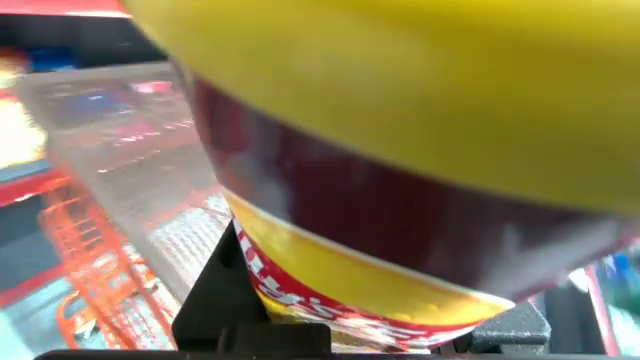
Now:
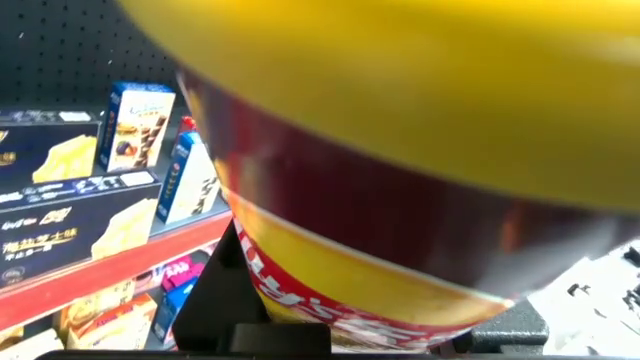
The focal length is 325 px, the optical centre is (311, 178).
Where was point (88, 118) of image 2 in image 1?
out of view
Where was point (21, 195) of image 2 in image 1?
out of view
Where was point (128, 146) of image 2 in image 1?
out of view
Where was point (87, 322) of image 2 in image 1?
out of view
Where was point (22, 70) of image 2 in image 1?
out of view
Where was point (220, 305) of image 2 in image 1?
on the gripper
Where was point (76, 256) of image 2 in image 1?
out of view
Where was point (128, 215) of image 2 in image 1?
out of view
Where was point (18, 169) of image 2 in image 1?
out of view
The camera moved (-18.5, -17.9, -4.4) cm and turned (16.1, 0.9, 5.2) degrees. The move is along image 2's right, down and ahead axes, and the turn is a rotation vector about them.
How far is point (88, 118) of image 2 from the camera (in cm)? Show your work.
In image 1: out of view, so can't triangulate
Depth by eye ≈ 44.2 cm
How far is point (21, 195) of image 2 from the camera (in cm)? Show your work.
In image 1: out of view, so can't triangulate
Depth by eye ≈ 29.5 cm
